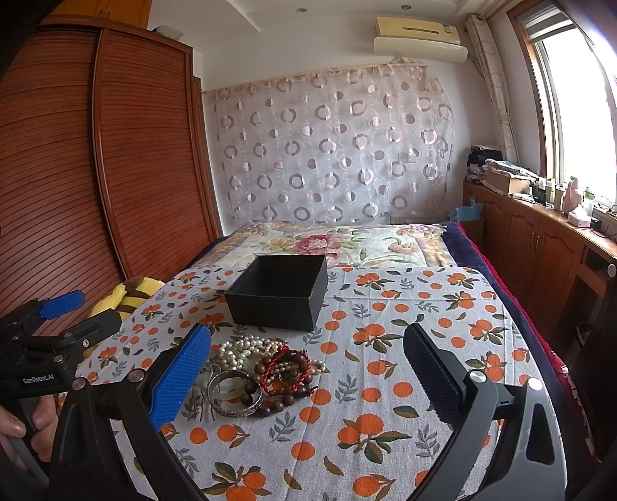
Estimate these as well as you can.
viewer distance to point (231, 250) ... 1.26 m.
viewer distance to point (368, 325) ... 0.31 m.
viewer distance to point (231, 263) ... 1.13 m.
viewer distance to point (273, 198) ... 2.29 m.
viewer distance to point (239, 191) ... 2.32 m.
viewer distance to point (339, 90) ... 1.73 m.
